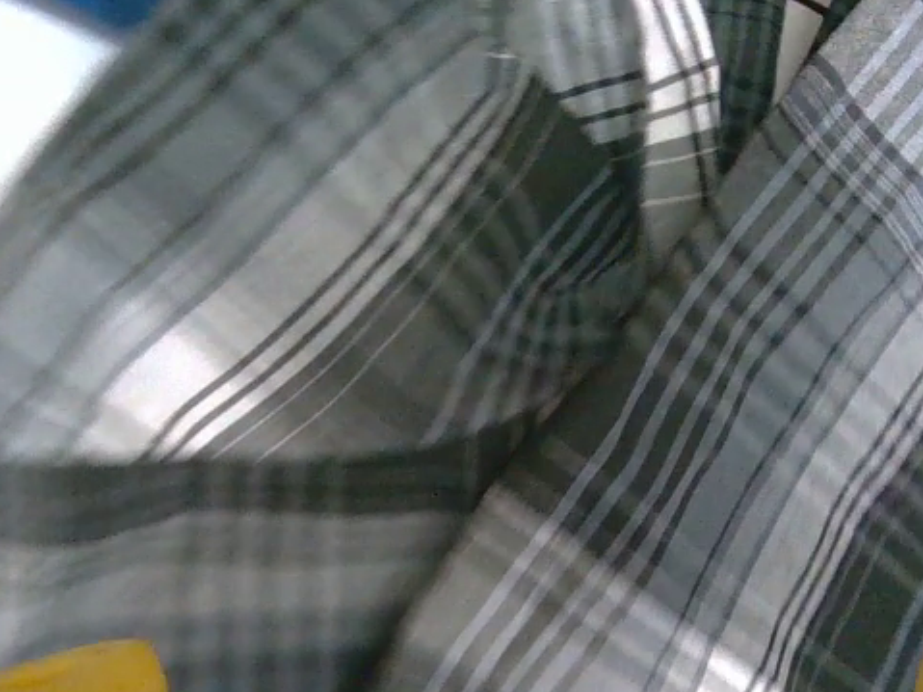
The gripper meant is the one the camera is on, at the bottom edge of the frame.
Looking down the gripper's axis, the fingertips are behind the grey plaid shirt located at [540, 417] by 11.4 cm.
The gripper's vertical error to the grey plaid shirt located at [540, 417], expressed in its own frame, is 2.3 cm down.
